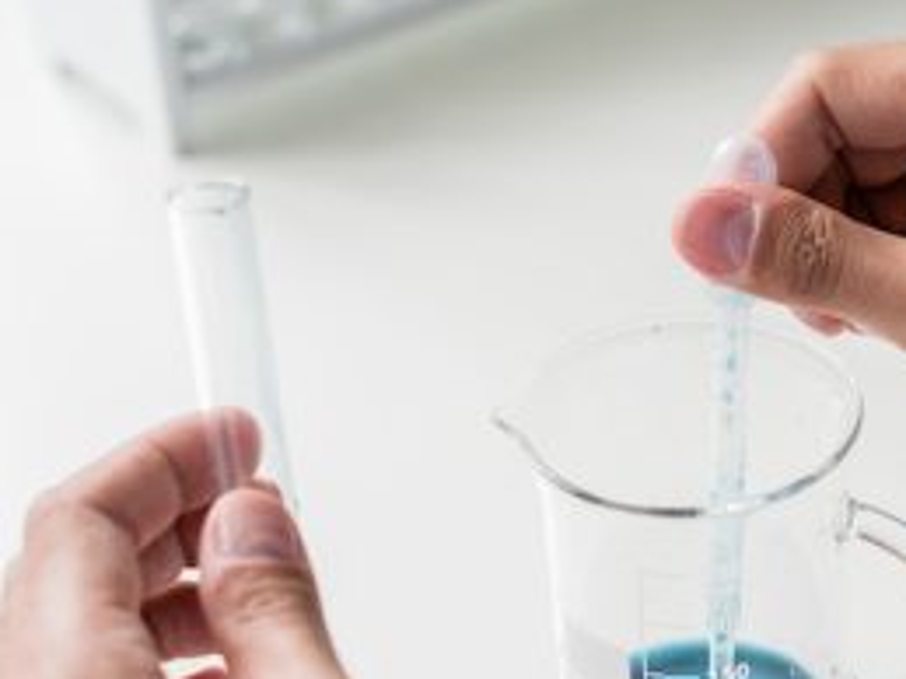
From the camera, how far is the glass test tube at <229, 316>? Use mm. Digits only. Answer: 756
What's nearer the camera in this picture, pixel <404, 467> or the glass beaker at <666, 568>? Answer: glass beaker at <666, 568>
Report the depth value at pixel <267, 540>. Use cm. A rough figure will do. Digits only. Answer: 71
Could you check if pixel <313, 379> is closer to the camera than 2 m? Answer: yes
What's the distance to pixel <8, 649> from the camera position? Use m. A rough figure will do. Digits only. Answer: 0.70
